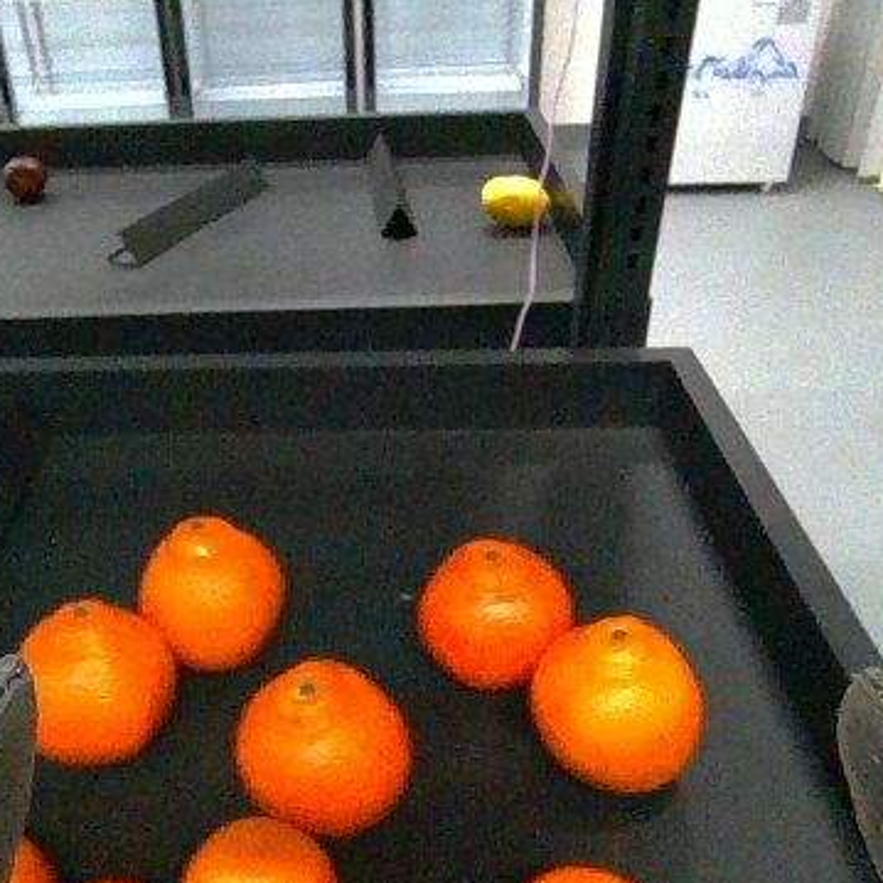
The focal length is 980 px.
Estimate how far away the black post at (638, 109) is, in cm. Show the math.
True size ~ 6.7 cm
Edge pixels: (596, 103), (677, 116)
Apparent size = sqrt((677 - 596)**2 + (116 - 103)**2) = 82 px
Distance = focal length * true size / apparent size = 980 * 6.7 / 82 = 80.1 cm
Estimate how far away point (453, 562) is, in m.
0.639
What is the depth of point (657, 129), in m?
0.812
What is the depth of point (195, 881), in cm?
46.4
